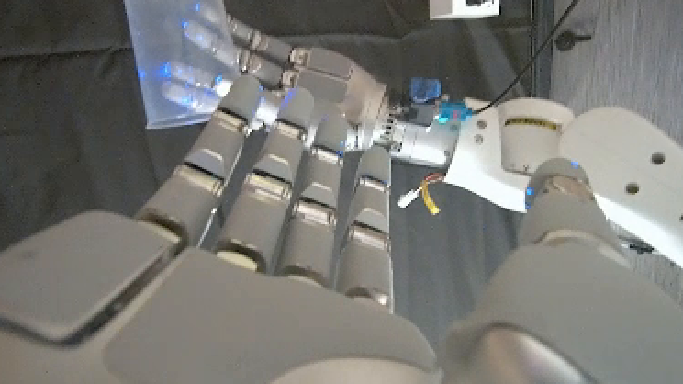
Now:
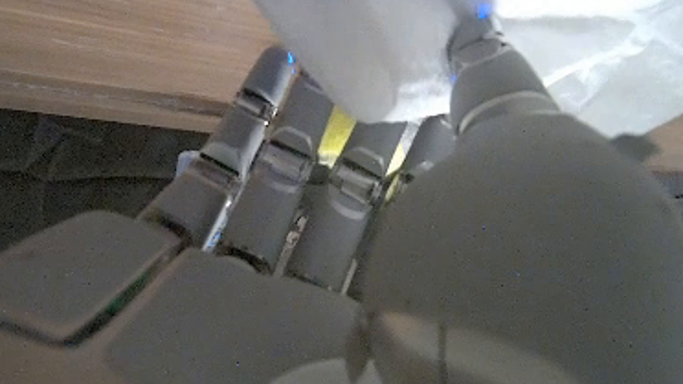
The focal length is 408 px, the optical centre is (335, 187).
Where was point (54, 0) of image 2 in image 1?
out of view
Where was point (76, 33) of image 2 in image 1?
out of view
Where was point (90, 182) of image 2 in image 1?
out of view
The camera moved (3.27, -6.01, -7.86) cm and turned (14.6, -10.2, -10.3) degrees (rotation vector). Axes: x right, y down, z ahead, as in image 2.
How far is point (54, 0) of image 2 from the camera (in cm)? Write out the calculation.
In image 1: out of view, so can't triangulate
Depth by eye ≈ 19.4 cm
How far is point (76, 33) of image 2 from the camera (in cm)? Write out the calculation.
In image 1: out of view, so can't triangulate
Depth by eye ≈ 24.2 cm
